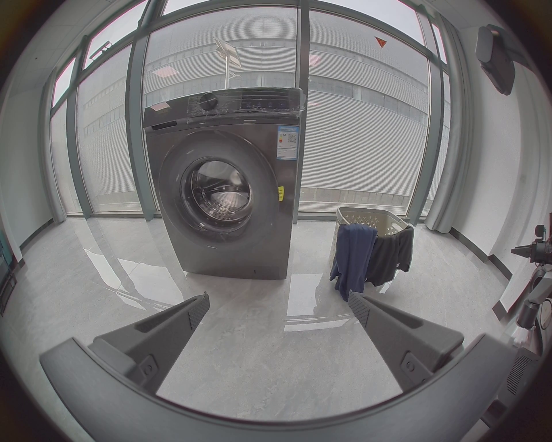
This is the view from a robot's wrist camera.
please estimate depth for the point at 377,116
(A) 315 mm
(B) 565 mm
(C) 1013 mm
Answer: (C) 1013 mm
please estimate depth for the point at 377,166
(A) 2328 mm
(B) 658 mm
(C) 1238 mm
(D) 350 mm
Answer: (C) 1238 mm
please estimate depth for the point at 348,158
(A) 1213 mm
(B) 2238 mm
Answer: (A) 1213 mm
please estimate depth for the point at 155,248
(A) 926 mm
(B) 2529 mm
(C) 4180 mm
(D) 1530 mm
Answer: (A) 926 mm
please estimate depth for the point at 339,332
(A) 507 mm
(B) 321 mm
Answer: (A) 507 mm
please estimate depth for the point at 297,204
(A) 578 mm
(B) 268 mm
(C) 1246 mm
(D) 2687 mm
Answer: (C) 1246 mm
